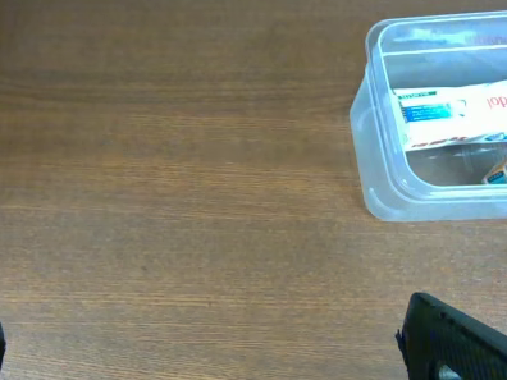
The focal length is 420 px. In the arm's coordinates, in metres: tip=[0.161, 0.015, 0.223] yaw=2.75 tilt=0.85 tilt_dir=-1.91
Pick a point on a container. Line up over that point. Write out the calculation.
Container: at (451, 50)
Spot straight below the gripper: (221, 334)
Offset right in the picture ≈ 0.177 m
Offset up in the picture ≈ 0.202 m
Picture right, in the arm's axes = (cos(yaw), sin(yaw)) = (cos(2.75), sin(2.75)) = (-0.924, 0.382)
Picture up, in the arm's axes = (-sin(yaw), cos(yaw)) = (-0.382, -0.924)
Move = offset right × picture right + offset up × picture up = 0.177 × (-0.924, 0.382) + 0.202 × (-0.382, -0.924) = (-0.241, -0.119) m
Goal = tip + move = (0.161, 0.015) + (-0.241, -0.119) = (-0.080, -0.104) m
Distance to move = √((-0.241)² + (-0.119)²) = 0.269 m
Lined up before the move (within 0.02 m)? 0.269 ≥ 0.02, so no
